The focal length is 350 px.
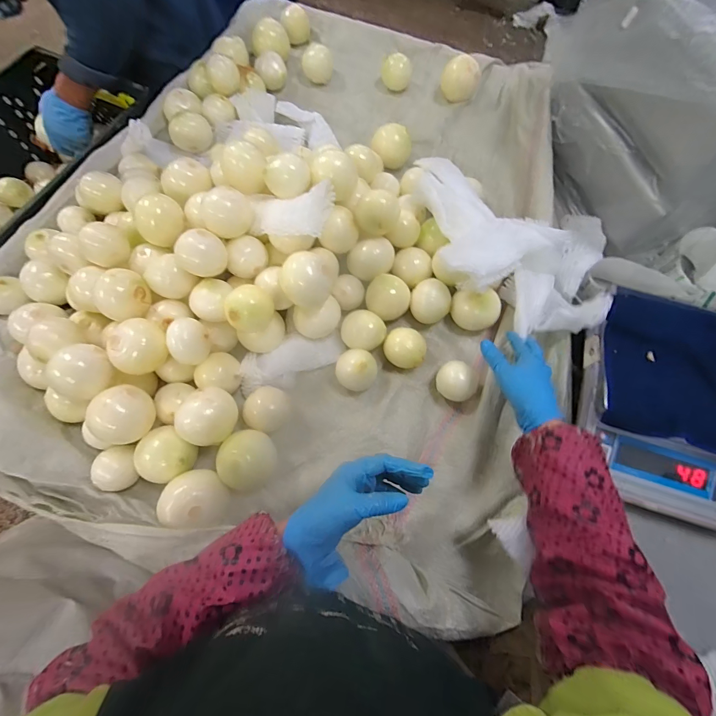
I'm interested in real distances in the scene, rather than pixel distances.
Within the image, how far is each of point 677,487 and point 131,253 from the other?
0.884 metres

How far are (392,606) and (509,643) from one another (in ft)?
0.569

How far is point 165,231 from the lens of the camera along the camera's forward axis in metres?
0.553

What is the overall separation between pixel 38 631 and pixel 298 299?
772 millimetres

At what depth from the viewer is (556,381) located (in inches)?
22.62

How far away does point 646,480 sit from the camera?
49.9 cm

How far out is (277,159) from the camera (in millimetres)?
528

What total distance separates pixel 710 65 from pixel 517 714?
0.711 m

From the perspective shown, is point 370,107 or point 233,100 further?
point 370,107

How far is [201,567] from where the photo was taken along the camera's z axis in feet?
1.169

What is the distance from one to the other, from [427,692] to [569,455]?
264mm

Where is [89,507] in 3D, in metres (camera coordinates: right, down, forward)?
(-0.364, 0.203, 0.479)

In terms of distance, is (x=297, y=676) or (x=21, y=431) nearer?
(x=297, y=676)

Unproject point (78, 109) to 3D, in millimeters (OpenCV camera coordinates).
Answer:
(-636, -566, 806)

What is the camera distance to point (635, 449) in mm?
484

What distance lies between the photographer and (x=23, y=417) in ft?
1.678

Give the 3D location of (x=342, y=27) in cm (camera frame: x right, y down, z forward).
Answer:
(-3.7, -81.2, 86.9)

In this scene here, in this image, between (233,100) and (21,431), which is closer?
(21,431)

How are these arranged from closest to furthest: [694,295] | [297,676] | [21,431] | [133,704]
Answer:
1. [297,676]
2. [133,704]
3. [21,431]
4. [694,295]

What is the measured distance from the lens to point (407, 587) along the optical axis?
43.1 centimetres

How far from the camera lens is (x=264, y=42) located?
32.40 inches

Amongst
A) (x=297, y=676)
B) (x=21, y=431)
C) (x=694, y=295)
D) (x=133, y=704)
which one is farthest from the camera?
(x=694, y=295)

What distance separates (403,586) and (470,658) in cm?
14.0
